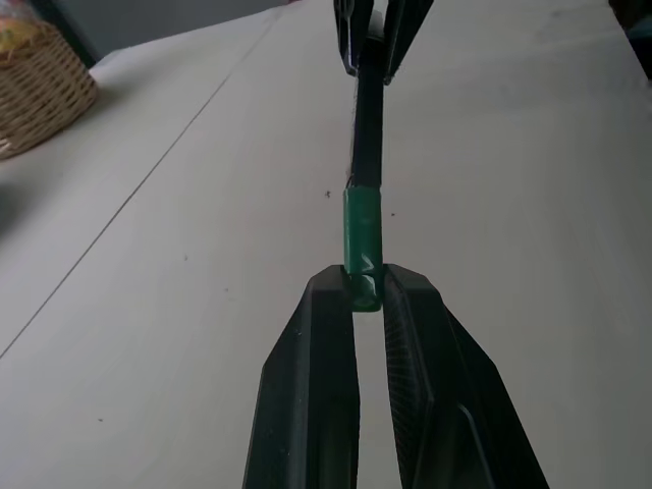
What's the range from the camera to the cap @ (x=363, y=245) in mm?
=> 99 mm
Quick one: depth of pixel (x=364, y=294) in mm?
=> 96 mm
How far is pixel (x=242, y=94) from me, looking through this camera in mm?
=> 405 mm
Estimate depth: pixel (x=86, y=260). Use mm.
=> 282 mm
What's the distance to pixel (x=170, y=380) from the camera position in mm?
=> 189 mm
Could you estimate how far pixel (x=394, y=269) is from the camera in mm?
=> 93 mm
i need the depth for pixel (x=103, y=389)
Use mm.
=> 196 mm
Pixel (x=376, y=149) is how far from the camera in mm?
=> 114 mm
